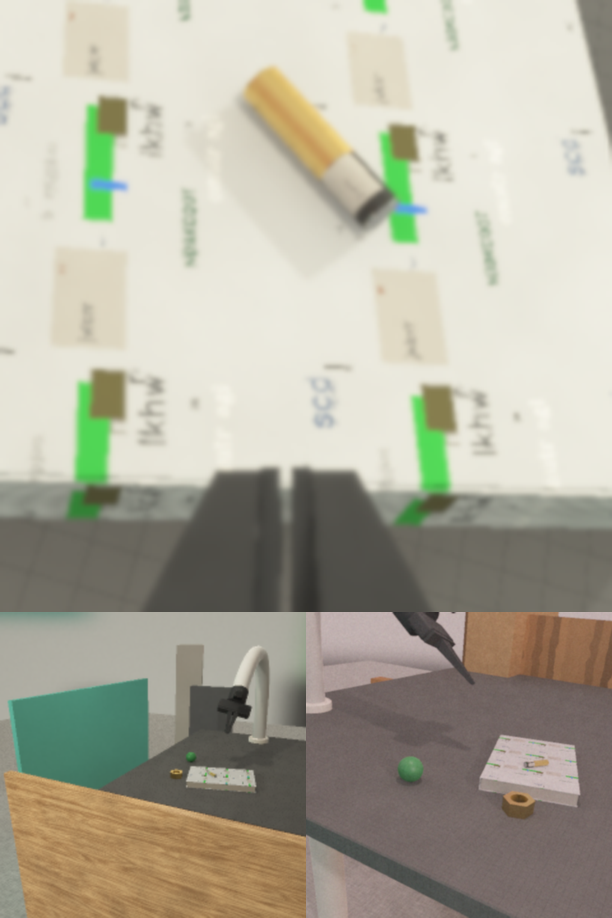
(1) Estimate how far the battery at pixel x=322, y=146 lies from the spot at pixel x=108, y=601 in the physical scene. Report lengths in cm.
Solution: about 10.7 centimetres
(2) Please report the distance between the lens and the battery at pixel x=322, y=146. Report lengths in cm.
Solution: about 28.2 centimetres
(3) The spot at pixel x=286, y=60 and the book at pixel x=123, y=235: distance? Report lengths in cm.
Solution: about 6.7 centimetres
